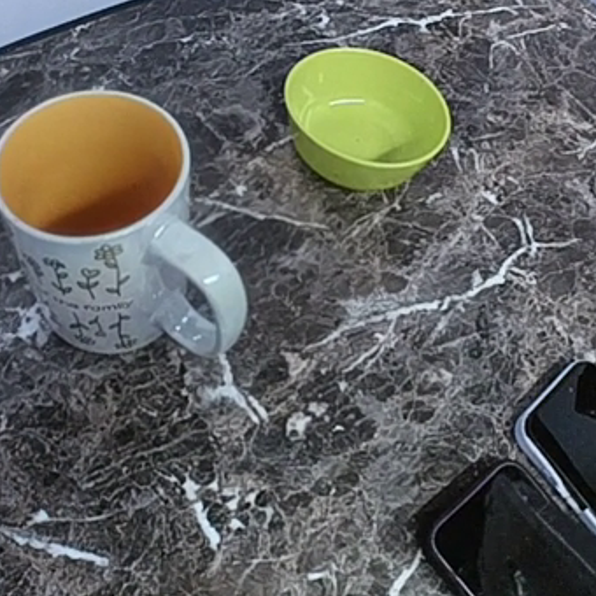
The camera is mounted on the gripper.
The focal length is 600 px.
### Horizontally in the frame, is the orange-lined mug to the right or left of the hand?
left

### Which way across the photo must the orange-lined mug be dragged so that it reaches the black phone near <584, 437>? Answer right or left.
right

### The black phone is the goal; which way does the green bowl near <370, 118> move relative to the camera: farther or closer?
closer

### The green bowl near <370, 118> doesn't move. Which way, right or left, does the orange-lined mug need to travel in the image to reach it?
right

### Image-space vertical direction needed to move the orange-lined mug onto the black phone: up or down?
down

